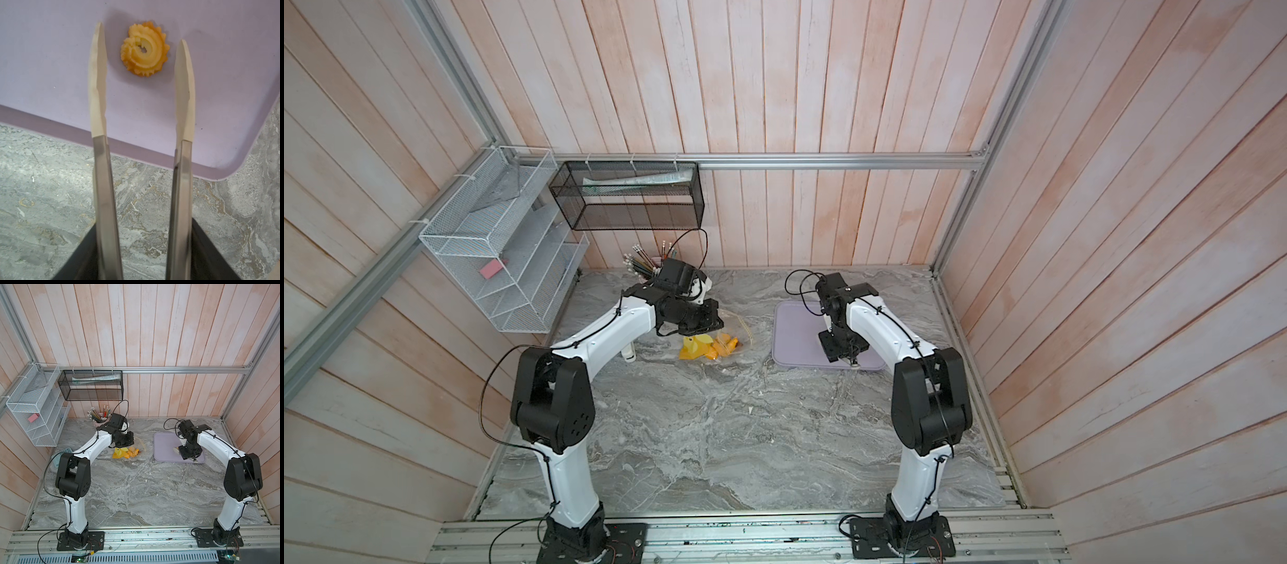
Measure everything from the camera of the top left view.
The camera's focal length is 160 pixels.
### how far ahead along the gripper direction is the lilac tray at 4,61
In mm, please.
76 millimetres

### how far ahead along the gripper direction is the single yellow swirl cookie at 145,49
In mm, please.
94 millimetres

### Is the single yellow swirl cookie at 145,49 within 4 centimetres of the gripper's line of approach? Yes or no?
no

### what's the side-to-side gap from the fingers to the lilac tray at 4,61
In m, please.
0.121 metres to the left

